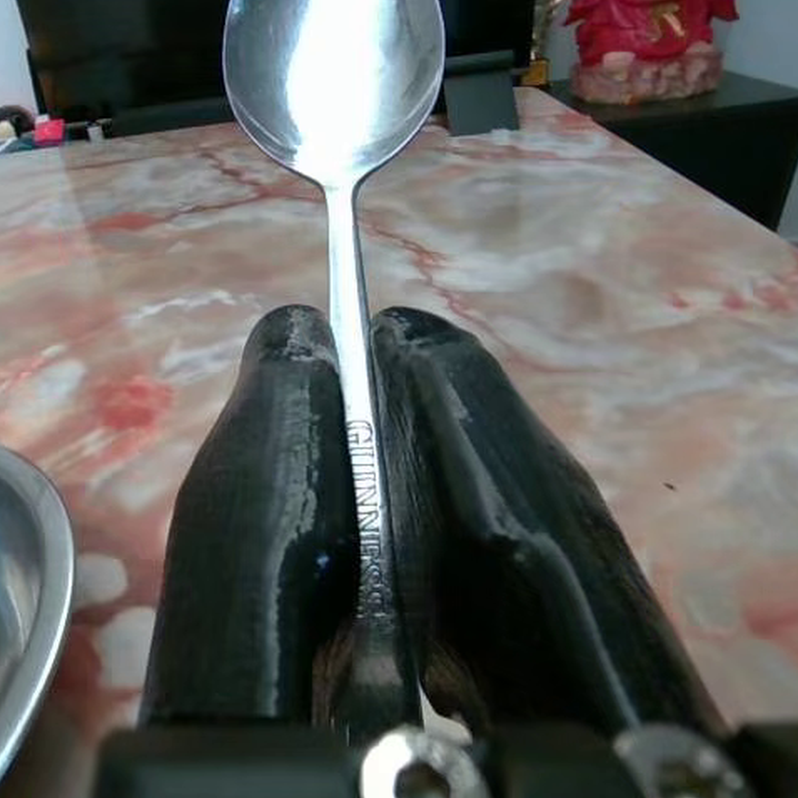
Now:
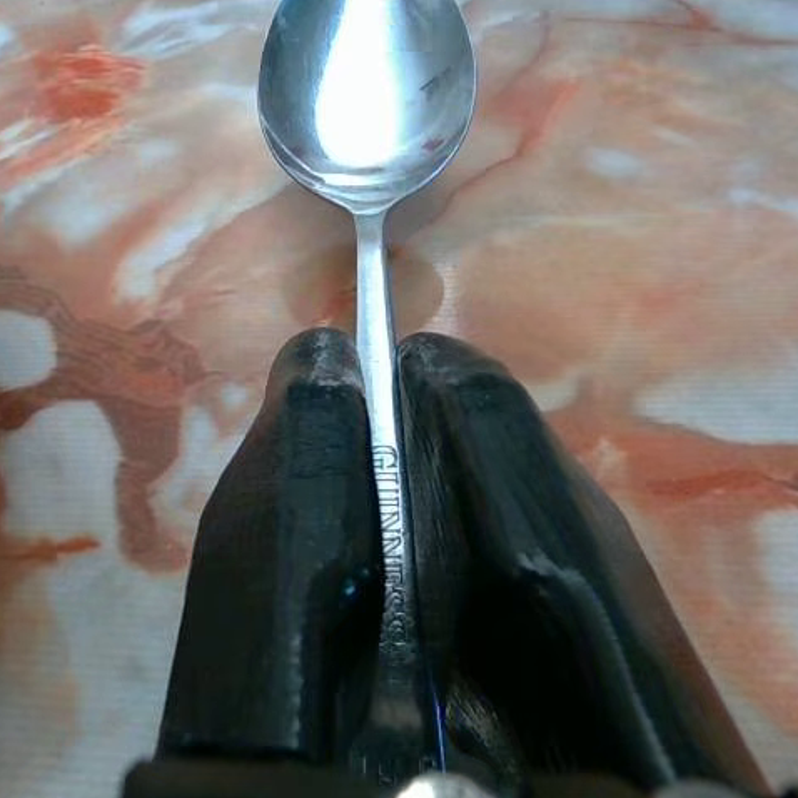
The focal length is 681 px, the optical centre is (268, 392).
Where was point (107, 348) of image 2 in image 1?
[157, 575]
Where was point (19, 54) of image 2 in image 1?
[93, 382]
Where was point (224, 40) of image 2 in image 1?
[226, 371]
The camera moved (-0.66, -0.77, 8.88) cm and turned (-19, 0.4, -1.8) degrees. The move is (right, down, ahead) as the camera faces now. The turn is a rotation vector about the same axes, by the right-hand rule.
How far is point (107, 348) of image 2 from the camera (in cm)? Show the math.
Same point in image 1: (157, 575)
Lens distortion: small
With the camera's turn undone = (157, 575) rotated by (19, -0.4, 1.8) degrees = (154, 341)
Parallax in x = 154 − 107 = 47 px
Pixels from centre = 154 − 268 = -114 px
Depth = (focal length × move right − pixels from centre × move ahead) / parallax = (681 × (-0.66) − (-114) × 8.88) / 47 = (-449.46 − (-1012.32)) / 47 = 562.86 / 47 = 12.0 cm
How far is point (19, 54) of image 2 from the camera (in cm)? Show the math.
Same point in image 1: (93, 382)
Lens distortion: small
With the camera's turn undone = (93, 382) rotated by (19, -0.4, 1.8) degrees = (81, 140)
Parallax in y = 140 − 54 = 86 px
Pixels from centre = 140 − 392 = -252 px
Depth = (focal length × move down − pixels from centre × move ahead) / parallax = (681 × (-0.77) − (-252) × 8.88) / 86 = (-524.37 − (-2237.76)) / 86 = 1713.39 / 86 = 19.9 cm
